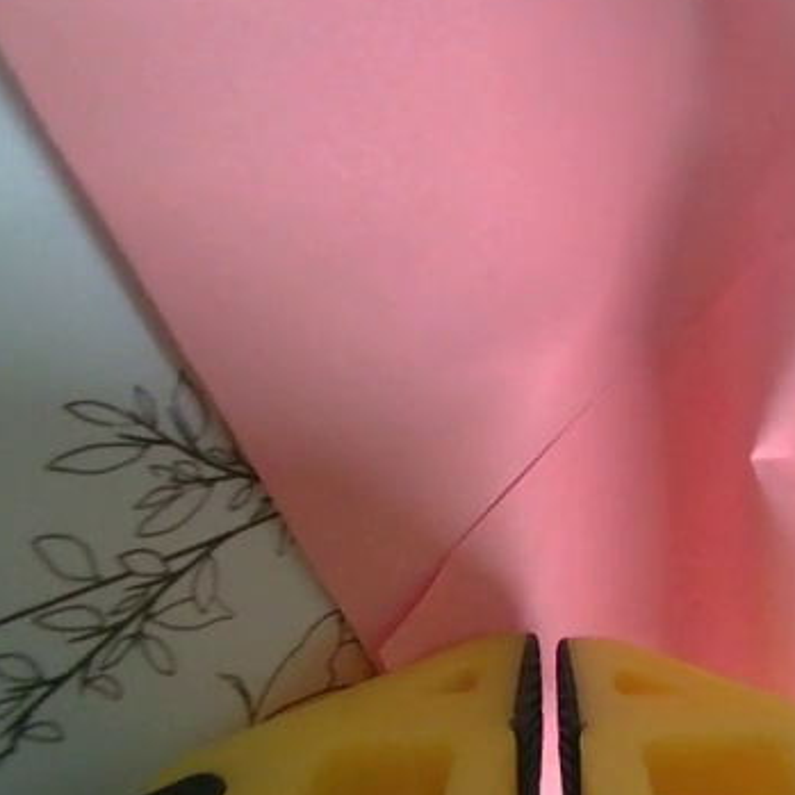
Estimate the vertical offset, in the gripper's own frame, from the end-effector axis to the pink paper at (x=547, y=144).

up 52 millimetres

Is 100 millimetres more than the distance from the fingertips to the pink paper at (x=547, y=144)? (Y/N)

Y

